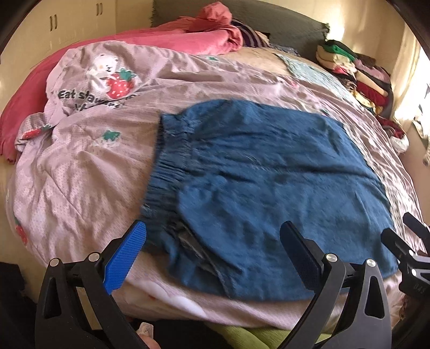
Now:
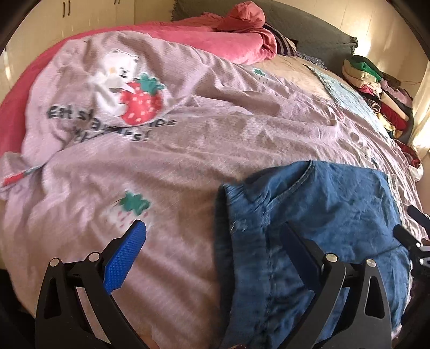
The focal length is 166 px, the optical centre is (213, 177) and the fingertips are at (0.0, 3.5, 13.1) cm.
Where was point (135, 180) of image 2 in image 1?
[113, 124]
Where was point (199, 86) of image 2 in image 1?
[160, 72]
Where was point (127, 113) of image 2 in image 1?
[111, 91]
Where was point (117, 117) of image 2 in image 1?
[104, 94]
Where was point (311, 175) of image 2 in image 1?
[228, 106]
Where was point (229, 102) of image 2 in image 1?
[182, 80]
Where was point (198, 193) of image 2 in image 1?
[150, 125]
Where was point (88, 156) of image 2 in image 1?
[84, 118]
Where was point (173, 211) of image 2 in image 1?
[133, 136]
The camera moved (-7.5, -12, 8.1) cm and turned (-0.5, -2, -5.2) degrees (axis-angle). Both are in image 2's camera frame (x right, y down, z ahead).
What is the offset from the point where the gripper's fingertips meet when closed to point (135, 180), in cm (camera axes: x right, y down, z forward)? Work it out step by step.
In image 1: (113, 124)
Lens distortion: too large to triangulate
Depth ≈ 18.0 cm
Right of the camera ≈ -9.1 cm
Down from the camera ≈ 0.3 cm
From the fingertips = (right, down, depth) - fingertips = (-9.1, 0.3, 18.0) - (0.0, 3.5, 13.1) = (-9.1, -3.2, 4.9) cm
Would the fingertips close on that exact spot? no
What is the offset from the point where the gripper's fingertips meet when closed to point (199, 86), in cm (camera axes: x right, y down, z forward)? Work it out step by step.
In image 1: (160, 72)
Lens distortion: too large to triangulate
Depth ≈ 28.3 cm
Right of the camera ≈ -2.7 cm
Down from the camera ≈ -17.4 cm
From the fingertips = (right, down, depth) - fingertips = (-2.7, -17.4, 28.3) - (0.0, 3.5, 13.1) = (-2.7, -20.9, 15.2) cm
Would the fingertips close on that exact spot? no
